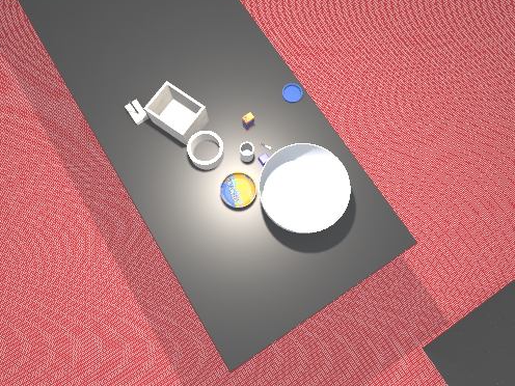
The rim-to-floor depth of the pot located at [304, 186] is 3.7 inches.
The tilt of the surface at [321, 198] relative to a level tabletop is 0 deg.
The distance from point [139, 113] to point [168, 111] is 3.1 inches.
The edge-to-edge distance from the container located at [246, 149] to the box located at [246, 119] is 2.1 inches.
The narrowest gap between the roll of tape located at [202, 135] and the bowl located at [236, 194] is 1.7 inches.
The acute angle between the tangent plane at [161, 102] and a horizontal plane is 89 deg.
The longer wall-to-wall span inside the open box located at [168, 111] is 4.4 inches.
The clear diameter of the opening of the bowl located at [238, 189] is 3.5 inches.
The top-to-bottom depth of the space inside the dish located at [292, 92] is 0.3 inches.
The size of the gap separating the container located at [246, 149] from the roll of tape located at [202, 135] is 1.7 inches.
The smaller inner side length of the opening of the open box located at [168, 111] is 3.2 inches.
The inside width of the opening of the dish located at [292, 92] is 2.0 inches.
